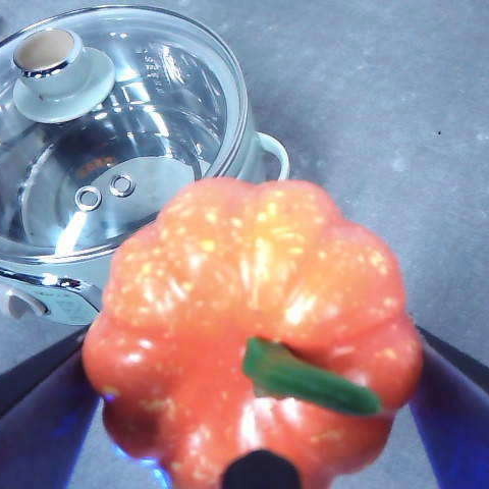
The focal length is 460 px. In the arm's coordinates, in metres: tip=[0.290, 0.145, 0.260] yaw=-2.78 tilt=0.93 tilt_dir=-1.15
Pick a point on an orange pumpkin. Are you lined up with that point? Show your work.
Orange pumpkin: at (256, 274)
Going straight down, the gripper lands at: (253, 331)
Gap right in the image: about 0.003 m
Gap up in the image: about -0.004 m
Image right, in the arm's axes = (cos(yaw), sin(yaw)) = (cos(-2.78), sin(-2.78)) = (-0.935, -0.354)
Image up, in the arm's axes = (-sin(yaw), cos(yaw)) = (0.354, -0.935)
Move = gap right * image right + gap up * image up = 0.003 * (-0.935, -0.354) + (-0.004) * (0.354, -0.935) = (-0.004, 0.003) m
Target = tip + move = (0.290, 0.145) + (-0.004, 0.003) = (0.286, 0.148) m
Length of the move = sqrt((-0.004)^2 + 0.003^2) = 0.005 m
Lined up (within 0.02 m)? 0.005 < 0.02, so yes
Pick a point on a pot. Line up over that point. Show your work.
Pot: at (32, 291)
Going straight down, the gripper lands at: (253, 331)
Gap right in the image: about -0.160 m
Gap up in the image: about 0.087 m
Image right, in the arm's axes = (cos(yaw), sin(yaw)) = (cos(-2.78), sin(-2.78)) = (-0.935, -0.354)
Image up, in the arm's axes = (-sin(yaw), cos(yaw)) = (0.354, -0.935)
Move = gap right * image right + gap up * image up = -0.160 * (-0.935, -0.354) + 0.087 * (0.354, -0.935) = (0.180, -0.025) m
Target = tip + move = (0.290, 0.145) + (0.180, -0.025) = (0.470, 0.120) m
Length of the move = sqrt(0.180^2 + (-0.025)^2) = 0.182 m
Lined up before moving (within 0.02 m)? 0.182 >= 0.02, so no
